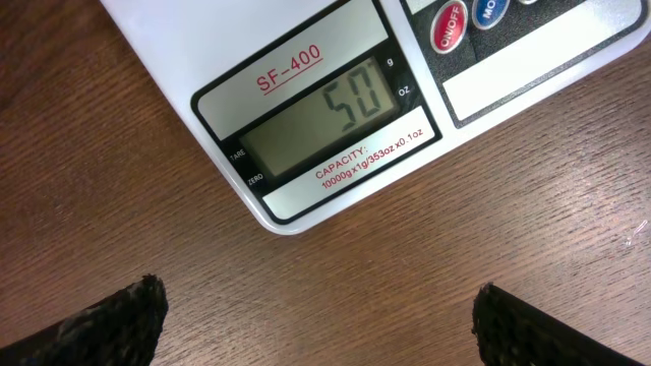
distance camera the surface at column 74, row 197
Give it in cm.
13.9 centimeters from the camera.
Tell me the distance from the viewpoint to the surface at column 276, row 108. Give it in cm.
11.0 centimeters from the camera.
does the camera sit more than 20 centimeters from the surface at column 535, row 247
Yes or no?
no
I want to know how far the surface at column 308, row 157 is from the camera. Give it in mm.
That's 116 millimeters.
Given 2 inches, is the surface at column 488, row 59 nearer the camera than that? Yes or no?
no
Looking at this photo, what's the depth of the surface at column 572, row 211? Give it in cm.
The depth is 13.8 centimeters.
